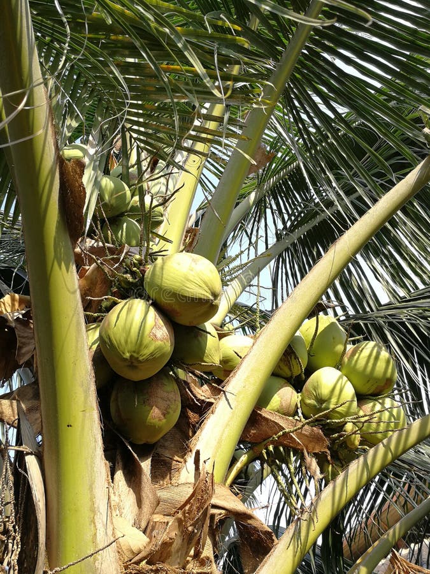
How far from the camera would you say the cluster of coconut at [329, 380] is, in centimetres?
approx. 284.5cm
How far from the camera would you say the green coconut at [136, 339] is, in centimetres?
approx. 238.1cm
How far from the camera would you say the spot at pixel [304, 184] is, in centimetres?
approx. 404.8cm
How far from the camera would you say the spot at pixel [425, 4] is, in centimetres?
approx. 248.5cm
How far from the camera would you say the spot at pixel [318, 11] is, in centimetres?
approx. 274.6cm
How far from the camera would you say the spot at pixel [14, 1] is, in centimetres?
approx. 200.0cm
